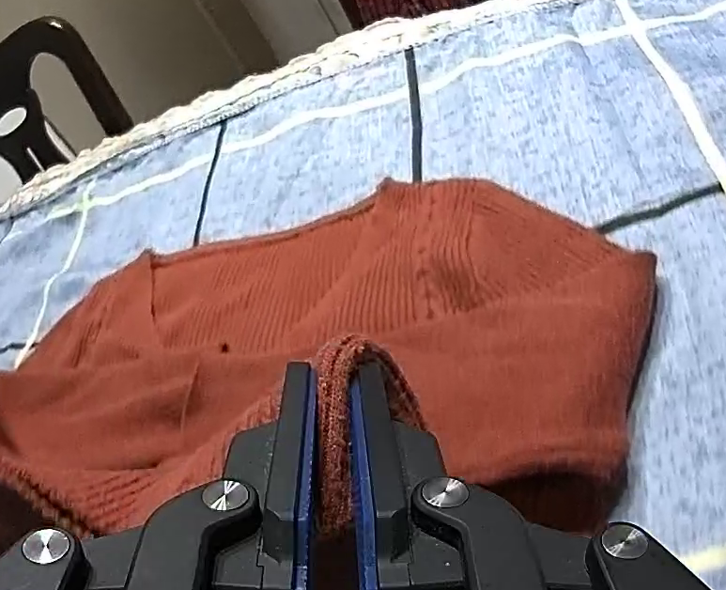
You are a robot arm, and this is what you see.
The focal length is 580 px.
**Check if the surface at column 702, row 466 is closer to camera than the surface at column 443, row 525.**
No.

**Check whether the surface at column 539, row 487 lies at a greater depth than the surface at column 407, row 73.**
No.

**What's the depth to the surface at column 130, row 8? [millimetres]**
Approx. 967 mm.

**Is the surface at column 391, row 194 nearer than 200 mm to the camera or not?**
No.

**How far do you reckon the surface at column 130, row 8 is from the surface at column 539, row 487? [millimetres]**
Approx. 1126 mm.

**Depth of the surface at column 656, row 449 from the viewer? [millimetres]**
Approx. 182 mm.

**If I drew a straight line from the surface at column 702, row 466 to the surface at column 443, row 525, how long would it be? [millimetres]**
Approx. 141 mm.

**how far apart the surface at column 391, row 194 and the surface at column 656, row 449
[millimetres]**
Approx. 195 mm.

